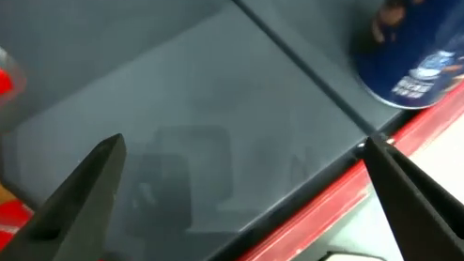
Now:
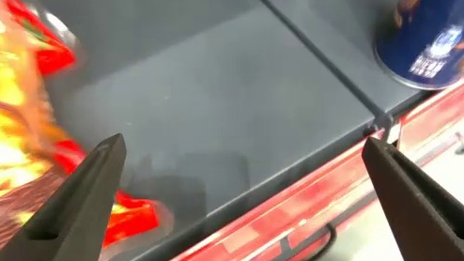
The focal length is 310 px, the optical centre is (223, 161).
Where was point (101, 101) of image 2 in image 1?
[48, 141]
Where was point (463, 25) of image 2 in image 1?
[455, 47]
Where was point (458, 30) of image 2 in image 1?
[449, 52]
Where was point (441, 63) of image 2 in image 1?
[428, 84]
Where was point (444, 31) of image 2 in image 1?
[434, 52]
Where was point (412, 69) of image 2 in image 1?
[395, 89]
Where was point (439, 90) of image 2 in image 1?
[424, 108]
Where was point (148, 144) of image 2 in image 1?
hidden
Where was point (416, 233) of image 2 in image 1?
on the gripper
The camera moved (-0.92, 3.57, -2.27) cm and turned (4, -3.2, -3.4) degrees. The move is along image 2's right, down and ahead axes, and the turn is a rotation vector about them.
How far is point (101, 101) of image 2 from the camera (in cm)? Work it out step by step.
Match in image 1: (48, 141)
Lens distortion: small
Without the rotation = (48, 141) rotated by (-4, 3.2, 3.4) degrees = (71, 153)
Disparity in y = 153 − 101 = 52 px
Pixels from centre = 153 − 161 = -8 px
Depth = (focal length × move down − pixels from centre × move ahead) ÷ disparity = (310 × 3.57 − (-8) × (-2.27)) ÷ 52 = (1106.7 − 18.16) ÷ 52 = 1088.54 ÷ 52 = 20.9 cm
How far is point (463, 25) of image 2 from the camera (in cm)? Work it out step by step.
Match in image 1: (455, 47)
Lens distortion: small
Without the rotation = (455, 47) rotated by (-4, 3.2, 3.4) degrees = (484, 81)
Disparity in y = 81 − 25 = 56 px
Pixels from centre = 81 − 161 = -80 px
Depth = (focal length × move down − pixels from centre × move ahead) ÷ disparity = (310 × 3.57 − (-80) × (-2.27)) ÷ 56 = (1106.7 − 181.6) ÷ 56 = 925.1 ÷ 56 = 16.5 cm
